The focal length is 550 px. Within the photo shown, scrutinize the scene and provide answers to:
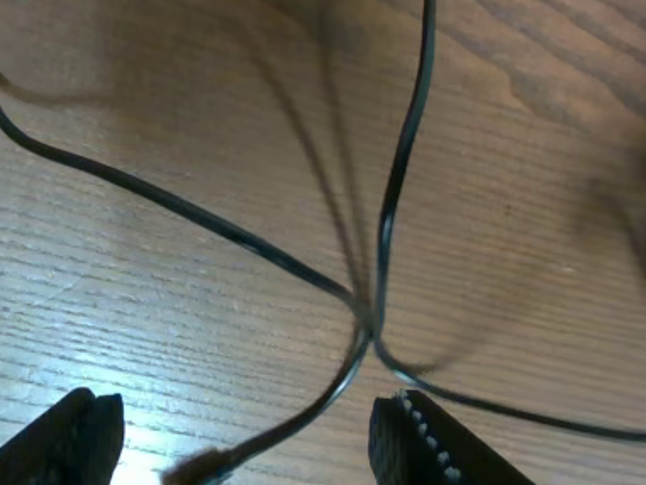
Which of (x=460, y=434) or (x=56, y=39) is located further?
(x=56, y=39)

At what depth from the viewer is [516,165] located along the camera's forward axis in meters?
0.216

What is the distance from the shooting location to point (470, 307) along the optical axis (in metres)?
0.221

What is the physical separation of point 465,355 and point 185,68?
0.149 m

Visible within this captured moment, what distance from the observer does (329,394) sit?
0.680ft

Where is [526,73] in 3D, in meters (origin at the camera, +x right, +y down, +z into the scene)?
(0.073, -0.062, 0.210)

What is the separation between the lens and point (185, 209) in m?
0.177

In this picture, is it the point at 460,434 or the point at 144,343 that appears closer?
the point at 460,434

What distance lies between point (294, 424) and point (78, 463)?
0.129 metres

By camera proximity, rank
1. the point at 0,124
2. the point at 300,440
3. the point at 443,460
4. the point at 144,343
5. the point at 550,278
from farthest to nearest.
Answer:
the point at 550,278, the point at 300,440, the point at 144,343, the point at 0,124, the point at 443,460

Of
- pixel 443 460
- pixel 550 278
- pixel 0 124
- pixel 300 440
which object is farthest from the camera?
pixel 550 278

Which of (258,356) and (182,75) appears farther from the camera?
(258,356)

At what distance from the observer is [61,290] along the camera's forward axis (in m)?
0.168

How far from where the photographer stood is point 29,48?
0.152 metres

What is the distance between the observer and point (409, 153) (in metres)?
0.200

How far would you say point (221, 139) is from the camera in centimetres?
17.7

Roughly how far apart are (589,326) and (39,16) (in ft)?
0.769

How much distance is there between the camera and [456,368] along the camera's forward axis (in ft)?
0.734

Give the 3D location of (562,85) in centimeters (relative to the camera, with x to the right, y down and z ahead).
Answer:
(8.8, -5.9, 21.6)

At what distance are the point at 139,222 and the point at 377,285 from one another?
0.088m

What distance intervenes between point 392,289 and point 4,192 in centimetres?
13.6

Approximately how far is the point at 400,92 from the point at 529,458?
16.2 centimetres

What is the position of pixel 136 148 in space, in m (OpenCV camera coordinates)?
(-0.059, -0.030, 0.168)
